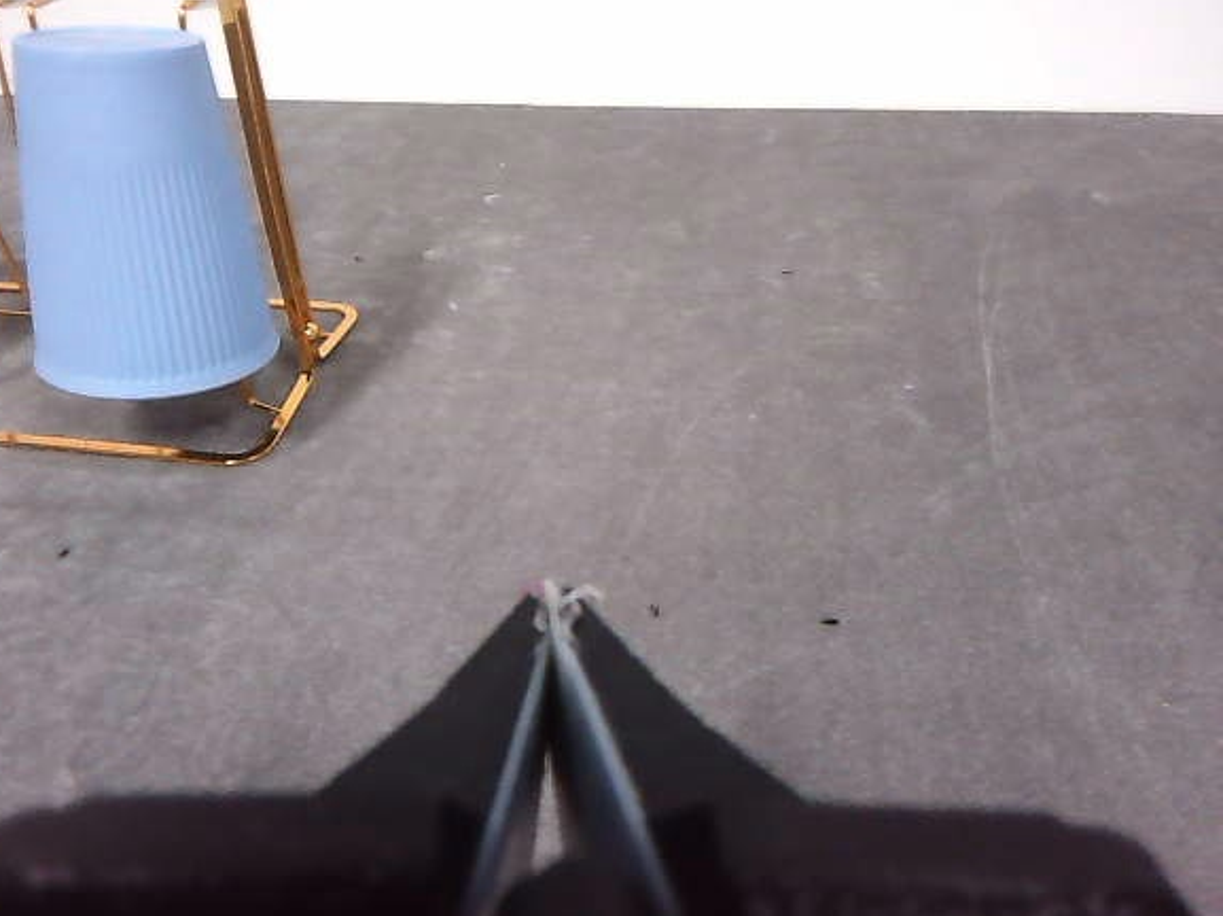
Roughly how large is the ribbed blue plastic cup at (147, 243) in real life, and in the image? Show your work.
True size ≈ 11.5 cm
Edges: (131, 28), (160, 397)
Size in pixels = √((160 − 131)² + (397 − 28)²) = 370 px
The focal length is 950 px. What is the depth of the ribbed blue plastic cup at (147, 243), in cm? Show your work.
Depth = focal length × true size / size in pixels = 950 × 11.5 / 370 = 29.5 cm
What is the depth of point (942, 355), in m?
0.412
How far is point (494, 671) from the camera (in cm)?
10.3
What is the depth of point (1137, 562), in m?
0.306
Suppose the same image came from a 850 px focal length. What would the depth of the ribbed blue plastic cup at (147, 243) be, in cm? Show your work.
Depth = focal length × true size / size in pixels = 850 × 11.5 / 370 = 26.4 cm
